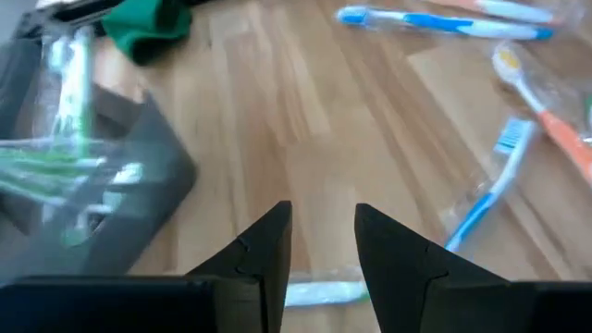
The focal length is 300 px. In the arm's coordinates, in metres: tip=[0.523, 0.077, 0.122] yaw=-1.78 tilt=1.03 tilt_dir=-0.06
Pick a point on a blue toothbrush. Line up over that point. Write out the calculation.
Blue toothbrush: pixel (512, 141)
Spot straight below the gripper: (350, 289)
Gap right in the image ≈ 0.118 m
Gap up in the image ≈ 0.083 m
Image right, in the arm's axes = (cos(yaw), sin(yaw)) = (cos(-1.78), sin(-1.78)) = (-0.208, -0.978)
Image up, in the arm's axes = (-sin(yaw), cos(yaw)) = (0.978, -0.208)
Move = gap right × image right + gap up × image up = 0.118 × (-0.208, -0.978) + 0.083 × (0.978, -0.208) = (0.057, -0.133) m
Goal = tip + move = (0.523, 0.077) + (0.057, -0.133) = (0.580, -0.056) m
Length of the move = √(0.057² + (-0.133)²) = 0.145 m
Lined up already (within 0.02 m)? 0.145 ≥ 0.02, so no
